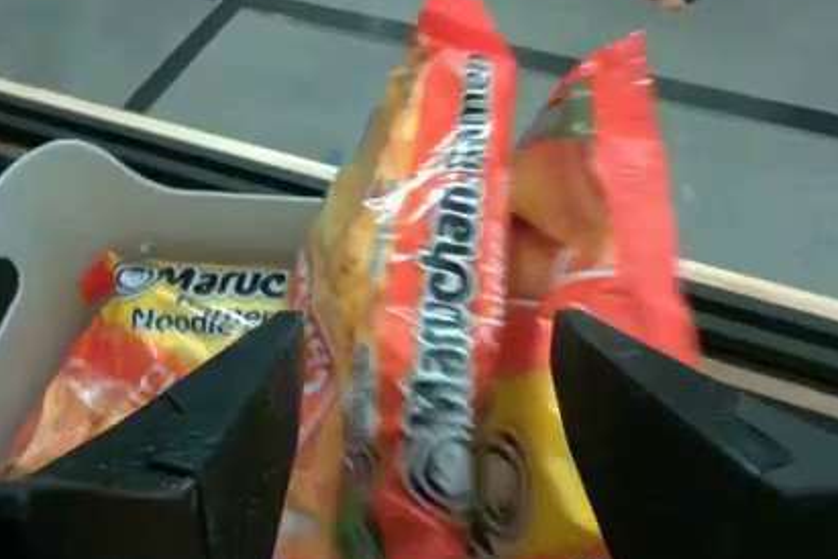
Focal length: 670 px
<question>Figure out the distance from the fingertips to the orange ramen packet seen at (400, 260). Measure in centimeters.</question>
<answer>My estimate: 2.1 cm.</answer>
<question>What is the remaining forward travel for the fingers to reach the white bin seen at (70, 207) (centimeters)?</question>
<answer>Still 13.2 cm.</answer>
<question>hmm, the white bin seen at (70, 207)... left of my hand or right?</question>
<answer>Pretty sure it's left.</answer>
